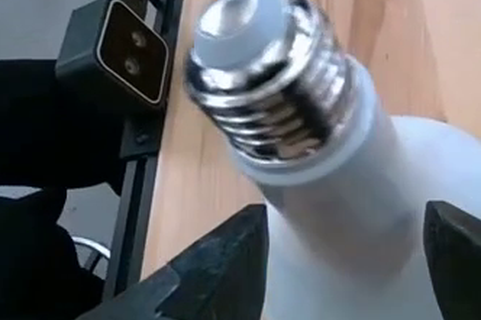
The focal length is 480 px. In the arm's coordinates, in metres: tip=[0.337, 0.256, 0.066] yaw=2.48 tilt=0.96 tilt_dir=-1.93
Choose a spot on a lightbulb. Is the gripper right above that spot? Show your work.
Lightbulb: at (345, 233)
Going straight down, the gripper lands at: (353, 227)
Offset right in the image ≈ -0.001 m
Offset up in the image ≈ -0.002 m
Image right, in the arm's axes = (cos(yaw), sin(yaw)) = (cos(2.48), sin(2.48)) = (-0.789, 0.614)
Image up, in the arm's axes = (-sin(yaw), cos(yaw)) = (-0.614, -0.789)
Move = offset right × image right + offset up × image up = -0.001 × (-0.789, 0.614) + (-0.002) × (-0.614, -0.789) = (0.002, 0.001) m
Goal = tip + move = (0.337, 0.256) + (0.002, 0.001) = (0.339, 0.257) m
Distance to move = √(0.002² + 0.001²) = 0.002 m
Lined up (within 0.02 m)? 0.002 < 0.02, so yes
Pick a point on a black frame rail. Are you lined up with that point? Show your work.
Black frame rail: at (131, 225)
Going straight down, the gripper lands at: (353, 227)
Offset right in the image ≈ -0.131 m
Offset up in the image ≈ 0.043 m
Image right, in the arm's axes = (cos(yaw), sin(yaw)) = (cos(2.48), sin(2.48)) = (-0.789, 0.614)
Image up, in the arm's axes = (-sin(yaw), cos(yaw)) = (-0.614, -0.789)
Move = offset right × image right + offset up × image up = -0.131 × (-0.789, 0.614) + 0.043 × (-0.614, -0.789) = (0.077, -0.114) m
Goal = tip + move = (0.337, 0.256) + (0.077, -0.114) = (0.414, 0.142) m
Distance to move = √(0.077² + (-0.114)²) = 0.138 m
Lined up (within 0.02 m)? 0.138 ≥ 0.02, so no
